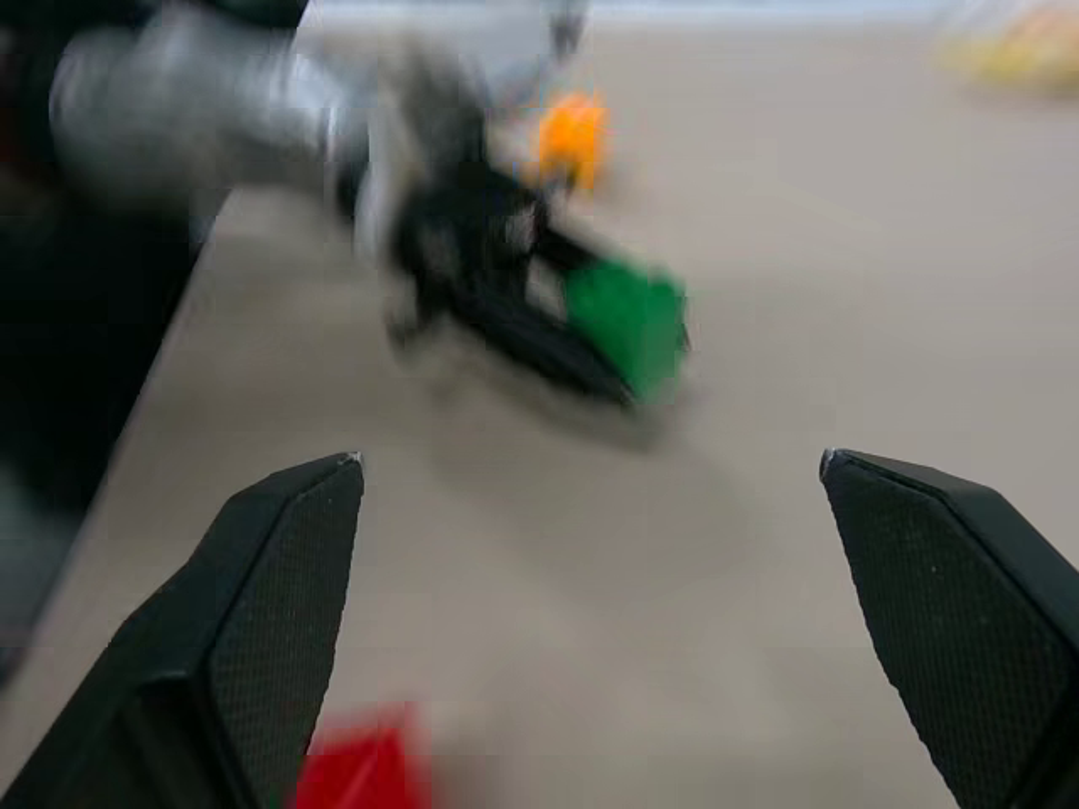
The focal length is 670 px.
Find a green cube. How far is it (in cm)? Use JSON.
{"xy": [626, 326], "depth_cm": 22.2}
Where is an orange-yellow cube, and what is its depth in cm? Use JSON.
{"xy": [570, 139], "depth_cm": 37.4}
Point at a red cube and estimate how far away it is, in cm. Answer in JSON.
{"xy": [361, 769], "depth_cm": 13.3}
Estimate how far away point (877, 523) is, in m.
0.088
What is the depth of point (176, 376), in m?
0.275
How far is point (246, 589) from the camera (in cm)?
6.3
